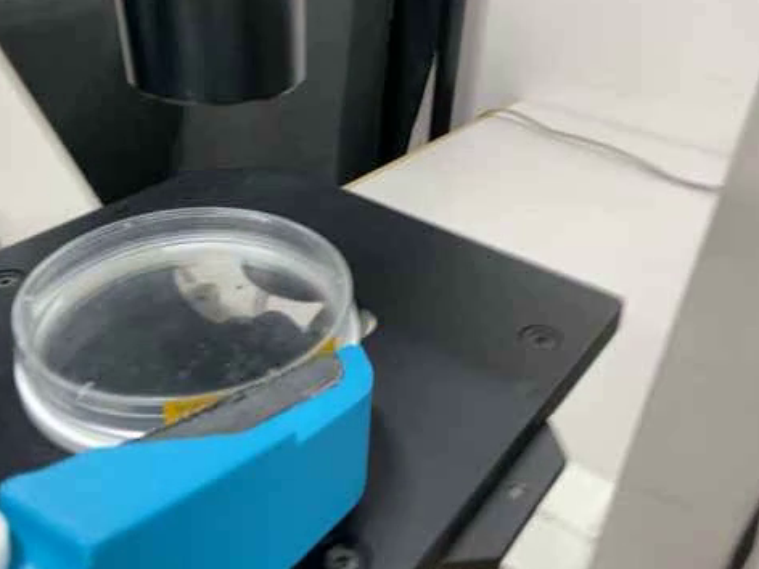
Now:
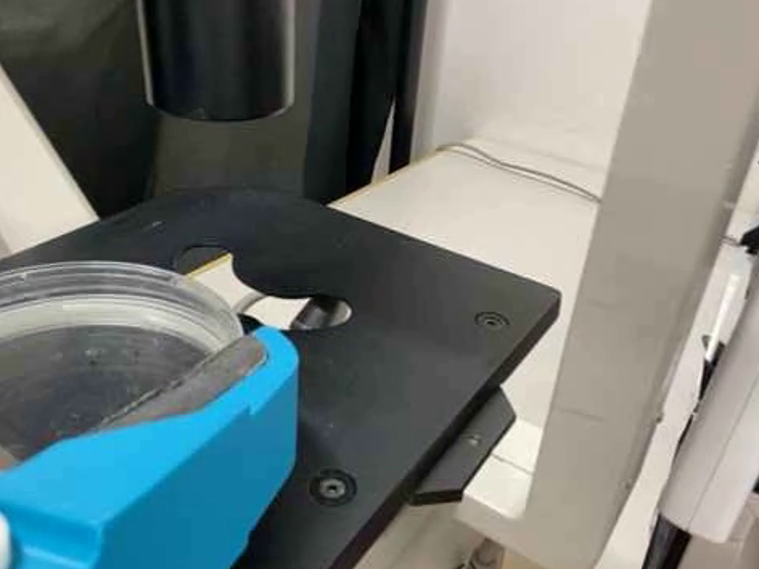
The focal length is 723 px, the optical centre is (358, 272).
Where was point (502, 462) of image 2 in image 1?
[551, 521]
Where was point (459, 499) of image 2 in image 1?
[495, 568]
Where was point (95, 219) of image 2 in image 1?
[98, 206]
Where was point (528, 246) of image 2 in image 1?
[577, 221]
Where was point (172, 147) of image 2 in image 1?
[202, 113]
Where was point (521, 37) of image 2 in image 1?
out of view
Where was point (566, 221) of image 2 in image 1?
[619, 193]
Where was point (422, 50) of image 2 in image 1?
[466, 7]
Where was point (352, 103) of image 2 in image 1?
[392, 65]
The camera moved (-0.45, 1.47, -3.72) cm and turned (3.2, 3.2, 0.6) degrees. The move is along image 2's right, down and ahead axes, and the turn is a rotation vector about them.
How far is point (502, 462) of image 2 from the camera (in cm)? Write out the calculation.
Match in image 1: (551, 521)
Lens distortion: small
With the camera's turn undone = (551, 521) rotated by (-3.2, -3.2, -0.6) degrees = (515, 562)
Shift in y = 562 - 462 = 100 px
Pixels from centre = 562 - 272 = 290 px
Depth = (focal length * move down - pixels from centre * move ahead) / shift = (723 * 1.47 - 290 * (-3.72)) / 100 = (1062.81 - (-1078.8)) / 100 = 2141.61 / 100 = 21.4 cm
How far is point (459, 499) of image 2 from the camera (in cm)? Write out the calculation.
Match in image 1: (495, 568)
Lens distortion: small
With the camera's turn undone = (495, 568) rotated by (-3.2, -3.2, -0.6) degrees = (460, 612)
Shift in y = 612 - 499 = 113 px
Pixels from centre = 612 - 272 = 340 px
Depth = (focal length * move down - pixels from centre * move ahead) / shift = (723 * 1.47 - 340 * (-3.72)) / 113 = (1062.81 - (-1264.8)) / 113 = 2327.61 / 113 = 20.6 cm
